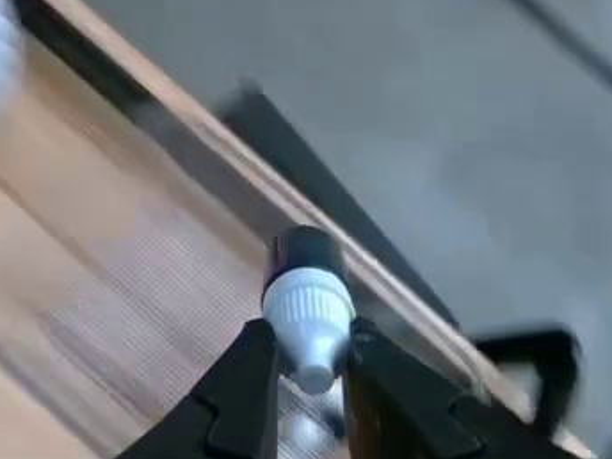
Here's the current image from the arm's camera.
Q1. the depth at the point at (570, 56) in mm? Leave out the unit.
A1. 1685

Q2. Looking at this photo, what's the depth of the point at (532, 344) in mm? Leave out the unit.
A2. 430

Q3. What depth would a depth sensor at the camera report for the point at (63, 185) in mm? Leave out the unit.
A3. 378

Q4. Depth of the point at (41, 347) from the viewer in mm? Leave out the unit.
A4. 347

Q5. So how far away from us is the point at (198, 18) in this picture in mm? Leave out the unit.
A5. 1416

